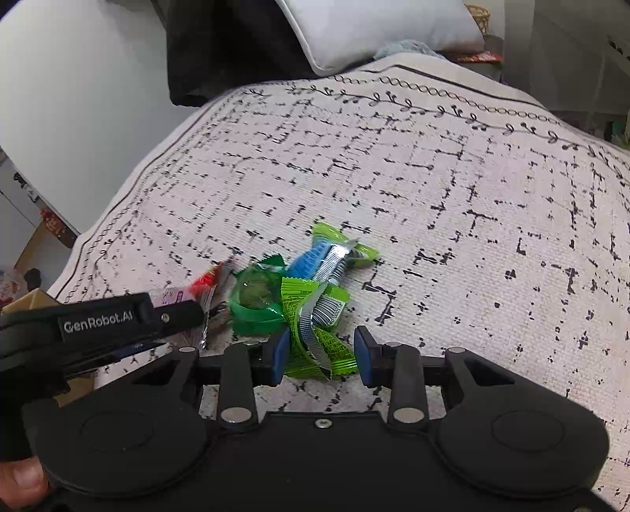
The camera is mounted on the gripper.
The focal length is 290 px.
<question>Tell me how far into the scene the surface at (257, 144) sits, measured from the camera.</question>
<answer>Roughly 30.5 centimetres.</answer>
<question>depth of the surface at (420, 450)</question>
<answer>Roughly 4.6 centimetres.</answer>
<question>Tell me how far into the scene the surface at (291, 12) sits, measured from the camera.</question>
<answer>Roughly 29.7 centimetres.</answer>
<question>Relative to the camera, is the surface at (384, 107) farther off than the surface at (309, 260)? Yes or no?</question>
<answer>Yes.</answer>
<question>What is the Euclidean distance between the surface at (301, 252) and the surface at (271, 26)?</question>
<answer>Roughly 34.4 centimetres.</answer>
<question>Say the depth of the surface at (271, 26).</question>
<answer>Roughly 31.6 centimetres.</answer>
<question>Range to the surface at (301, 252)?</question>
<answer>Roughly 21.4 centimetres.</answer>
